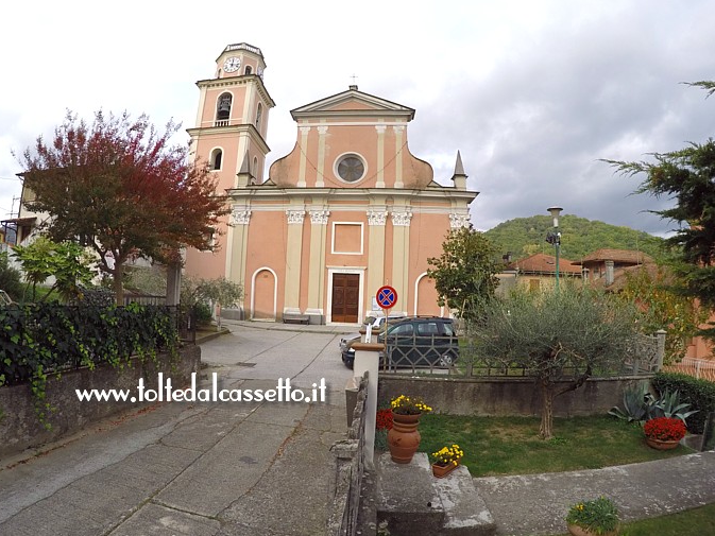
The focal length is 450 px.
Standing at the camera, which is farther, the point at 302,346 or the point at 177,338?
the point at 302,346

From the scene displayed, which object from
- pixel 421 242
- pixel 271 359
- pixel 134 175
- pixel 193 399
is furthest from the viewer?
pixel 421 242

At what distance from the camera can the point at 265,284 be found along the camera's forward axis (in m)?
26.2

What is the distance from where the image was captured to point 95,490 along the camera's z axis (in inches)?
168

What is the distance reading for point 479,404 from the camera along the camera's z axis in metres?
8.49

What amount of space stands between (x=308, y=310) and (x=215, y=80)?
56.4 ft

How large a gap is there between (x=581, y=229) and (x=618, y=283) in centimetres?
3733

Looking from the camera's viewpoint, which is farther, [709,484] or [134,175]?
[134,175]

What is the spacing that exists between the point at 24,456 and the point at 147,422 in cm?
179

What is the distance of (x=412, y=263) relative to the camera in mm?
25326

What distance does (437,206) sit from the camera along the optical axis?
2552cm

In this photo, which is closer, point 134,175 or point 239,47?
point 134,175

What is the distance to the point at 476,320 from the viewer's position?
28.4 ft

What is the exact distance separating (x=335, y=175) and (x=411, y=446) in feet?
72.8

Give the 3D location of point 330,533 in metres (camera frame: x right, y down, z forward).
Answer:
(-0.14, 1.41, 2.42)

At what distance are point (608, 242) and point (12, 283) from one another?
146ft

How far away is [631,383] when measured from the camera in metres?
9.21

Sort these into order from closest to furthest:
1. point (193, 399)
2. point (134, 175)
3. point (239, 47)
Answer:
point (193, 399)
point (134, 175)
point (239, 47)

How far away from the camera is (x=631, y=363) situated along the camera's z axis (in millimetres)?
9508

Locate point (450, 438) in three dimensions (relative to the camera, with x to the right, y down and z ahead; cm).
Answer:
(150, 275, 729)

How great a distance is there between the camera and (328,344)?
56.3ft

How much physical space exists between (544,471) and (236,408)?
4.82 metres

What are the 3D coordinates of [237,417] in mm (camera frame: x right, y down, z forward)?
(-1838, 2293, 6971)
